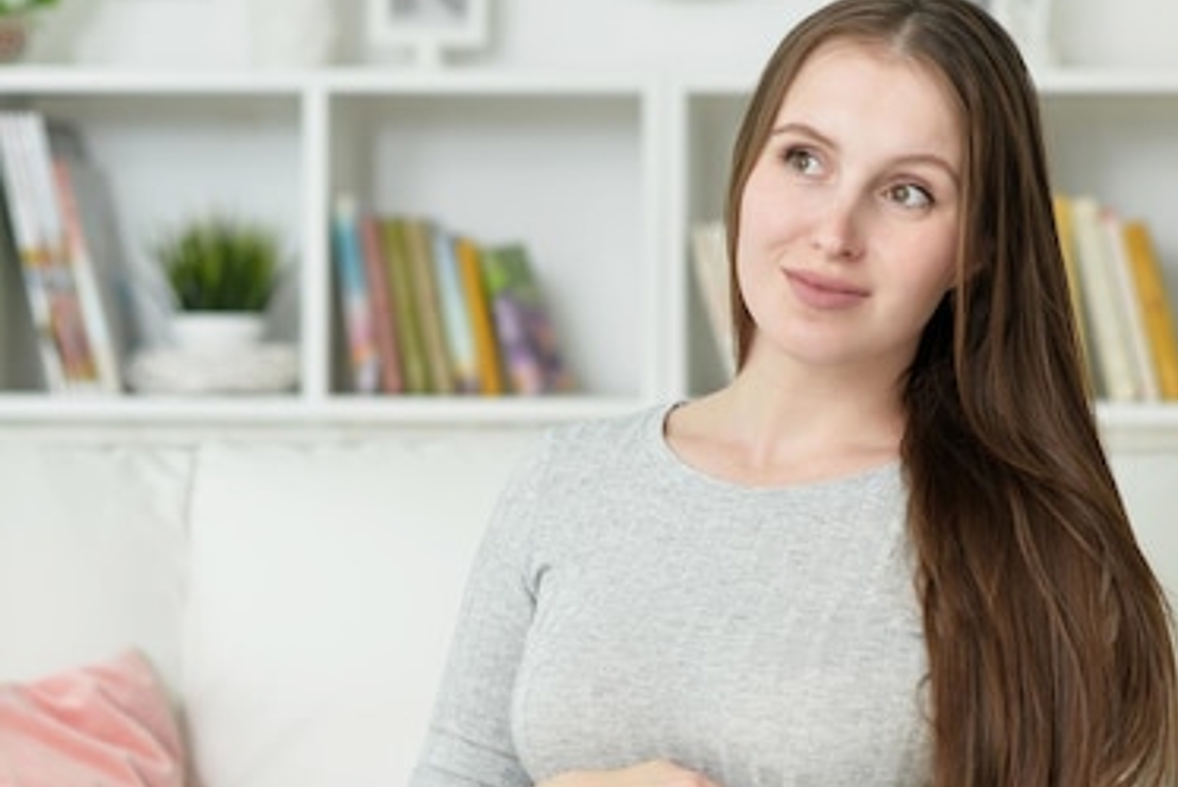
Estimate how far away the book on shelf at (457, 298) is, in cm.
369.1
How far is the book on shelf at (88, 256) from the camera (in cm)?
374.0
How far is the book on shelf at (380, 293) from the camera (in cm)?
368.4
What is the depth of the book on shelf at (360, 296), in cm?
367.4
